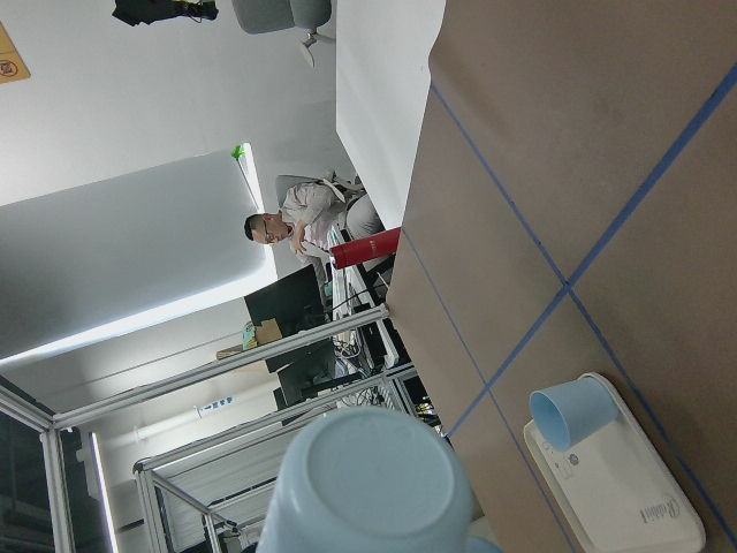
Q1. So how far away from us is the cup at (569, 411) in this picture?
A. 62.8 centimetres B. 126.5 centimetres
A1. A

